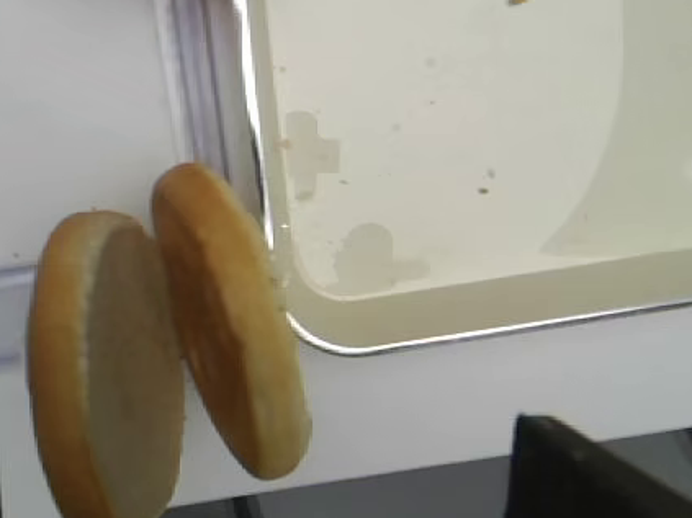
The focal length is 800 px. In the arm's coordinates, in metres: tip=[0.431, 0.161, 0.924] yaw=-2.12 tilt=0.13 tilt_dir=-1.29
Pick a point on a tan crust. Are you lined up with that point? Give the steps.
Tan crust: pixel (234, 330)
Spot straight below the gripper: (225, 335)
Error right in the picture ≈ 0.003 m
Error up in the picture ≈ 0.001 m
Picture right, in the arm's axes = (cos(yaw), sin(yaw)) = (cos(-2.12), sin(-2.12)) = (-0.522, -0.853)
Picture up, in the arm's axes = (-sin(yaw), cos(yaw)) = (0.853, -0.522)
Move = error right × picture right + error up × picture up = 0.003 × (-0.522, -0.853) + 0.001 × (0.853, -0.522) = (-0.001, -0.003) m
Target = tip + move = (0.431, 0.161) + (-0.001, -0.003) = (0.430, 0.158) m
Distance to move = √((-0.001)² + (-0.003)²) = 0.003 m
Lined up (within 0.02 m)? 0.003 < 0.02, so yes
